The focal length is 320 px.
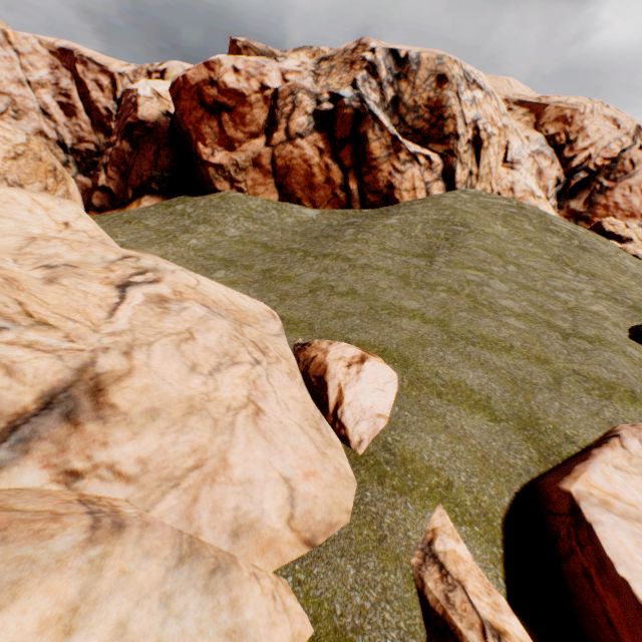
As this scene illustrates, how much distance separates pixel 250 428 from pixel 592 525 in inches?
214

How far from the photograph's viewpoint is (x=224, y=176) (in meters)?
27.7

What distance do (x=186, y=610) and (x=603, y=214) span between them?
58955 mm

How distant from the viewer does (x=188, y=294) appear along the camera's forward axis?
9.05 meters

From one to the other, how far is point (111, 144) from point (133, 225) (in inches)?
731

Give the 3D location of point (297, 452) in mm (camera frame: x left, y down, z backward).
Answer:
(435, 2435, -5926)

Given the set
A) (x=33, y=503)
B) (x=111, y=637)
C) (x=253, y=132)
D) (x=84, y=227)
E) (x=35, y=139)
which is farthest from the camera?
(x=253, y=132)

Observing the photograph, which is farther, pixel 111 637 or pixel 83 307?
pixel 83 307

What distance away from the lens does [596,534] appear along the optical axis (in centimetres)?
448

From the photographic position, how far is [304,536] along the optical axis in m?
5.03

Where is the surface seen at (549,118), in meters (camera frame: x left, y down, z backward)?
(-28.73, -25.44, -40.41)

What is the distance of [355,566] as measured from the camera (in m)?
4.70

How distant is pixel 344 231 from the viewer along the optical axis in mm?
21953

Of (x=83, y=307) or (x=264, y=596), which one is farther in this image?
(x=83, y=307)

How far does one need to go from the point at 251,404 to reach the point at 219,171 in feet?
88.4

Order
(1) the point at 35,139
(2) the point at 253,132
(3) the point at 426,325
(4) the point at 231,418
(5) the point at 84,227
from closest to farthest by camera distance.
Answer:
1. (4) the point at 231,418
2. (3) the point at 426,325
3. (5) the point at 84,227
4. (1) the point at 35,139
5. (2) the point at 253,132

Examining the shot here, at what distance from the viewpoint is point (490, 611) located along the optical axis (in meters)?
4.20

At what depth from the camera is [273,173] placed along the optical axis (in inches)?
1075

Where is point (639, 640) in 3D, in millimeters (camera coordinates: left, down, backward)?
(-3783, 3795, -3812)

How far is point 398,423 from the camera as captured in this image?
7.15 metres

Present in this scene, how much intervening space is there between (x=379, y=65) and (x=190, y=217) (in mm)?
20682

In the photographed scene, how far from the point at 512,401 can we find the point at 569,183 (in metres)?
46.6
